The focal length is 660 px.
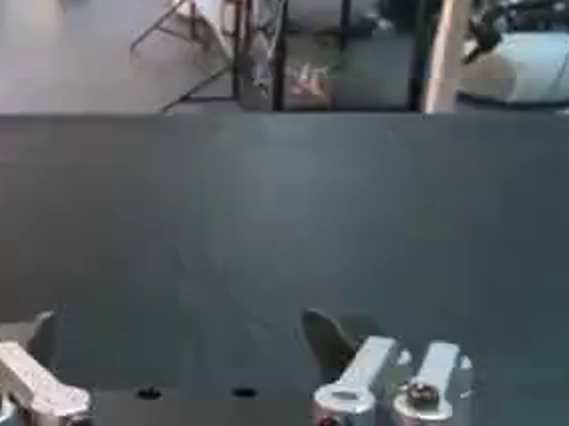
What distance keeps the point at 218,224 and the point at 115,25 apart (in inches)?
146.08

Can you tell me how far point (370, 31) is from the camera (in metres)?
3.94

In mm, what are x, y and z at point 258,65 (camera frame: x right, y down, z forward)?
(-116, -625, 2779)

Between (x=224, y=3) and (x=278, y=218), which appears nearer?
(x=278, y=218)

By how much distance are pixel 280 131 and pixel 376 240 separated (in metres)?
0.18

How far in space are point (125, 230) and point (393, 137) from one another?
26.8 cm

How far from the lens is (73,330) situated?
365 mm

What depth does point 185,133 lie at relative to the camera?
1.951ft

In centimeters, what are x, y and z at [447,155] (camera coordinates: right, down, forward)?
(13.3, -4.9, 58.6)

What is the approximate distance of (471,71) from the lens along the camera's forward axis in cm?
286.4

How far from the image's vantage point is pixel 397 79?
10.580 ft

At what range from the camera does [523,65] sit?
2884mm

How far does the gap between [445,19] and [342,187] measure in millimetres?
1338

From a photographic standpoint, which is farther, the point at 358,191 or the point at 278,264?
the point at 358,191

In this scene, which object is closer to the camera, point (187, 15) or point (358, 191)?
point (358, 191)

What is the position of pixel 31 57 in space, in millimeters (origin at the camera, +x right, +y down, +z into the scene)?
(-1365, -841, 3331)

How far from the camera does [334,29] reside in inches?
151.55

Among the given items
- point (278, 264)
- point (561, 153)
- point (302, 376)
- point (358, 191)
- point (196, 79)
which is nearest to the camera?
point (302, 376)

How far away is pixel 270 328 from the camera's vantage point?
38.4 cm

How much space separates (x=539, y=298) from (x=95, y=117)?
0.41 meters

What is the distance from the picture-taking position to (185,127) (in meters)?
0.61

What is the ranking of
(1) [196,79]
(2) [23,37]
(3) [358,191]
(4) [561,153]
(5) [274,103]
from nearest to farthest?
(3) [358,191]
(4) [561,153]
(5) [274,103]
(1) [196,79]
(2) [23,37]

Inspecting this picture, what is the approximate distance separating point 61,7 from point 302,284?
4.35 meters
